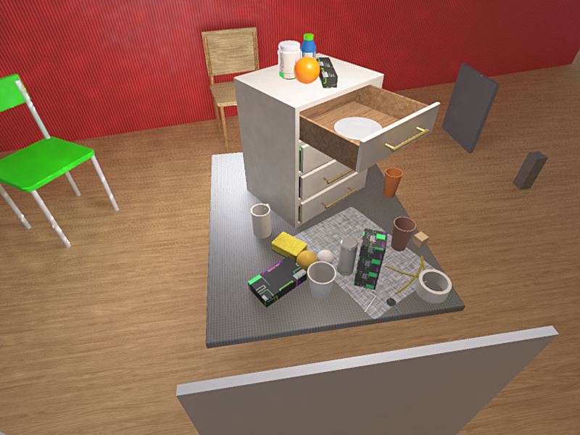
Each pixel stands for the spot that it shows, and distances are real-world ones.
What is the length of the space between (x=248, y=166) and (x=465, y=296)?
1323mm

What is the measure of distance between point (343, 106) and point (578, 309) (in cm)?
161.6

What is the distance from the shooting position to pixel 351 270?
1.097 m

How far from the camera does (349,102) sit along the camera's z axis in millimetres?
1245

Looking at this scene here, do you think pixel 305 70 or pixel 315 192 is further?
pixel 315 192

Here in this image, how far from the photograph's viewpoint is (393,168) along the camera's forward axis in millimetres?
1376

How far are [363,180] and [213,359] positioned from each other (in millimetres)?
1044

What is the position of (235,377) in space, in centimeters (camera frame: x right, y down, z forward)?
(-10.5, 31.1, 65.8)

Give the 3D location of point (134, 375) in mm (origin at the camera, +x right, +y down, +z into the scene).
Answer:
(-685, 695, 1488)

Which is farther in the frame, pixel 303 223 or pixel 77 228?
pixel 77 228

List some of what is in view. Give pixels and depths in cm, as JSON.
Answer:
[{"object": "ball", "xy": [306, 259], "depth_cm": 108.3}, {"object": "box", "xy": [277, 281], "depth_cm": 104.9}, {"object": "plate", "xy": [357, 127], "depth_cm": 109.5}]

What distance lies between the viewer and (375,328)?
1647 mm

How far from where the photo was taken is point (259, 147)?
3.975 ft

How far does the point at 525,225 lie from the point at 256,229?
6.217ft

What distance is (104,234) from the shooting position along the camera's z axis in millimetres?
2146

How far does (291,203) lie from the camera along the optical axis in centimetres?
121.7

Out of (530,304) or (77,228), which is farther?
(77,228)

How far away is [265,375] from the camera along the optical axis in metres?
0.660
